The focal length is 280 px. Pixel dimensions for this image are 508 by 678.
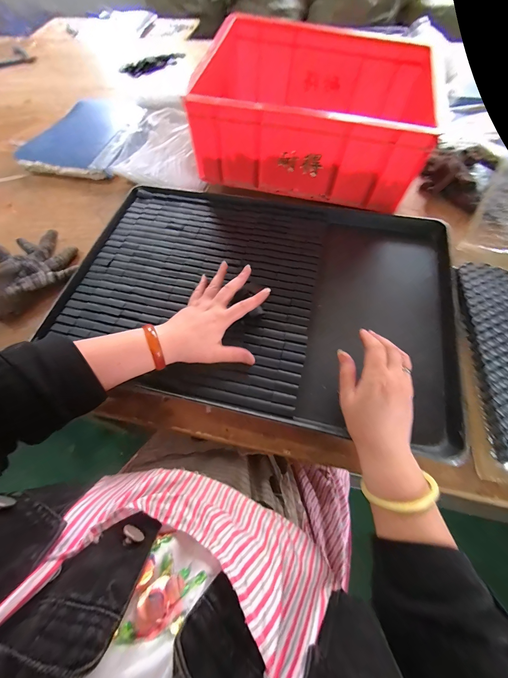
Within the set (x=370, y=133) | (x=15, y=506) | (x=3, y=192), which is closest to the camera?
(x=15, y=506)

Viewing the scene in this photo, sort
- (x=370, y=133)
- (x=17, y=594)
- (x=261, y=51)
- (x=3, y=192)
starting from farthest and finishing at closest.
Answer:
(x=3, y=192) → (x=261, y=51) → (x=370, y=133) → (x=17, y=594)

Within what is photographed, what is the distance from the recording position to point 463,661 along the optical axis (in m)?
0.20

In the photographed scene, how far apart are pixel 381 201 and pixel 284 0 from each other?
2.35 metres

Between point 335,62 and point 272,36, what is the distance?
134 mm

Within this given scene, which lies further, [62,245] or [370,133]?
[62,245]

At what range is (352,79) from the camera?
1.956 feet

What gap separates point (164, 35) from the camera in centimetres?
119.0

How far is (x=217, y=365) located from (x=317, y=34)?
0.65 meters

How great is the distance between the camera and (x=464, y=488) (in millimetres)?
333

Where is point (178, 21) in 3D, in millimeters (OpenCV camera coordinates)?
(-325, -1375, 1216)

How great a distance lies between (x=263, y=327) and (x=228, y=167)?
1.076 feet

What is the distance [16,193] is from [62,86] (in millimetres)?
534

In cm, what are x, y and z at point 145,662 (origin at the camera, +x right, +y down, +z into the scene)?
(-6.2, 18.4, 15.9)

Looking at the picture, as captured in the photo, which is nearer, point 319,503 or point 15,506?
point 15,506

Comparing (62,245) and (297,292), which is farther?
(62,245)

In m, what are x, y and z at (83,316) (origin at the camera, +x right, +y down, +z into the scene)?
(-0.268, -0.036, 0.440)

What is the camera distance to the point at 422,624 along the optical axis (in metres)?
0.22

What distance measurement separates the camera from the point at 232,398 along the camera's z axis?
374 millimetres

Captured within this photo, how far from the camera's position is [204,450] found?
444 millimetres

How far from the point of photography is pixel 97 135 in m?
0.70

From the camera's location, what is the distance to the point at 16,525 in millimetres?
188

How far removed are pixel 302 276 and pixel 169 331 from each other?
0.23 m
